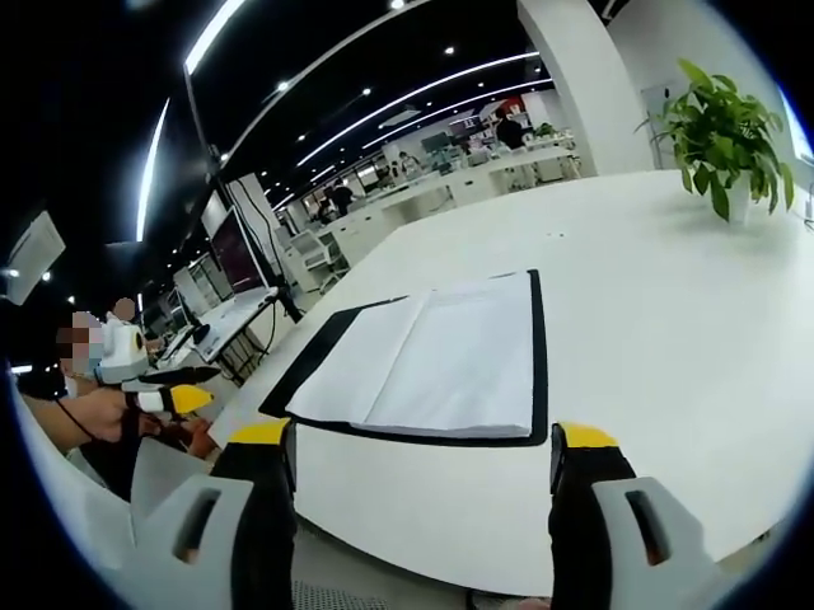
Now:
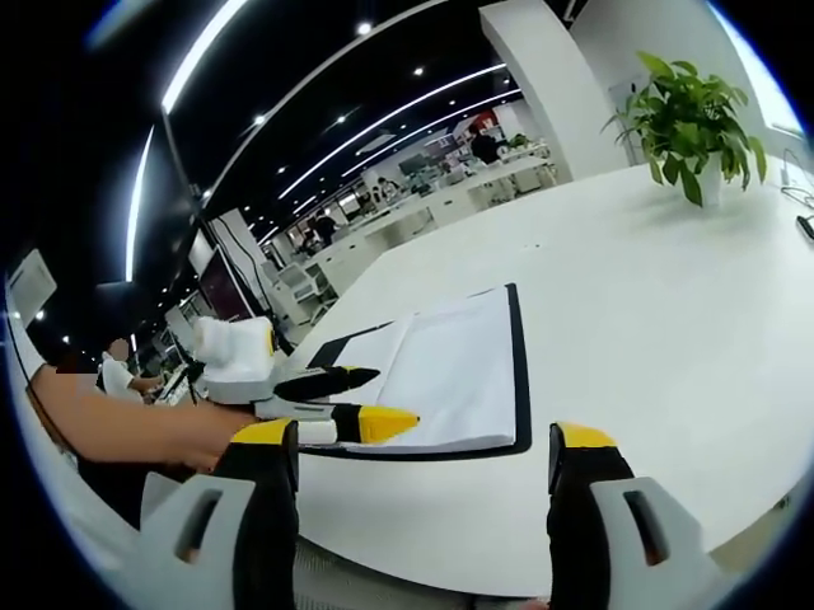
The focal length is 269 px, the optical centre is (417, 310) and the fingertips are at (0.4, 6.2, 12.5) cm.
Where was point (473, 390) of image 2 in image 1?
[490, 376]
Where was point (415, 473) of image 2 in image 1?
[424, 457]
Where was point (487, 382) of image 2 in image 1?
[505, 368]
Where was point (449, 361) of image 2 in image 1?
[466, 343]
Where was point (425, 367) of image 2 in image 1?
[440, 347]
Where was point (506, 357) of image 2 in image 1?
[526, 344]
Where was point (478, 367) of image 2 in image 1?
[496, 352]
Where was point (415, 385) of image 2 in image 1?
[428, 365]
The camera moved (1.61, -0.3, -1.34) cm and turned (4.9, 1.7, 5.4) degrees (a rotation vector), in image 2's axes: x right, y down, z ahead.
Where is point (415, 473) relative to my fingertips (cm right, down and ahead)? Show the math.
Match in image 1: (424, 457)
Lens distortion: too large to triangulate
Estimated depth ≈ 24.1 cm
Right of the camera ≈ -0.2 cm
Down from the camera ≈ 16.9 cm
Offset = (right, down, depth) - fingertips = (-0.2, 16.9, 24.1) - (0.4, 6.2, 12.5) = (-0.6, 10.7, 11.6) cm
Between the fingers? no
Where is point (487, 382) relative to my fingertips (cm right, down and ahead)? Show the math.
Match in image 1: (505, 368)
Lens distortion: too large to triangulate
Estimated depth ≈ 28.9 cm
Right of the camera ≈ 7.9 cm
Down from the camera ≈ 8.2 cm
Offset = (right, down, depth) - fingertips = (7.9, 8.2, 28.9) - (0.4, 6.2, 12.5) = (7.5, 2.0, 16.4) cm
Between the fingers? no
